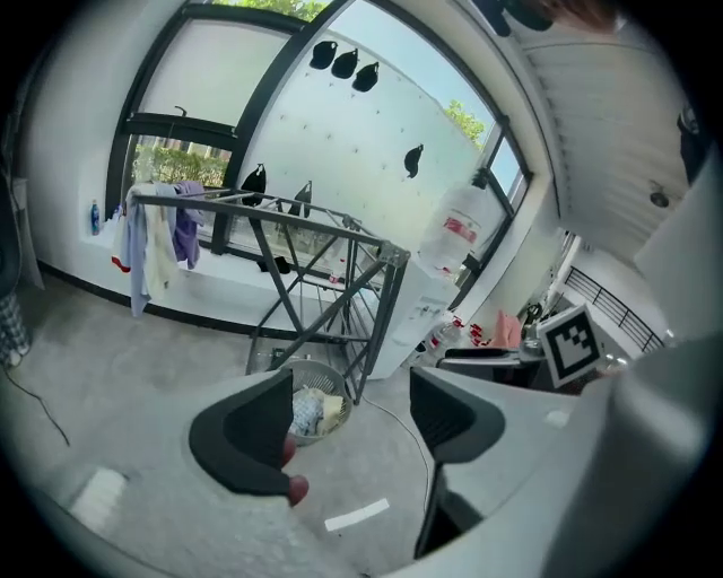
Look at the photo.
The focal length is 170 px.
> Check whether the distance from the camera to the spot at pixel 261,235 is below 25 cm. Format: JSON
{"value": false}
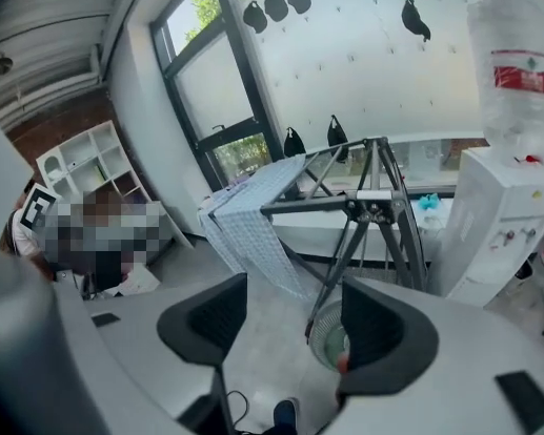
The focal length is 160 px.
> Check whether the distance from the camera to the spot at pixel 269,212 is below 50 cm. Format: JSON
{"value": true}
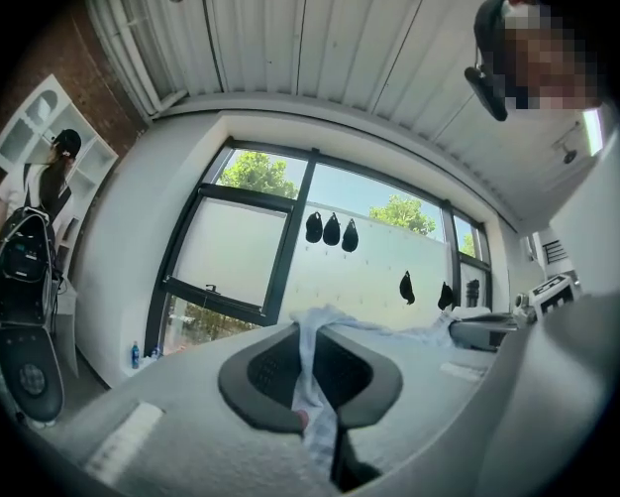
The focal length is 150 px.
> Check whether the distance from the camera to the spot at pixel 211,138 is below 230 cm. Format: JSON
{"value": true}
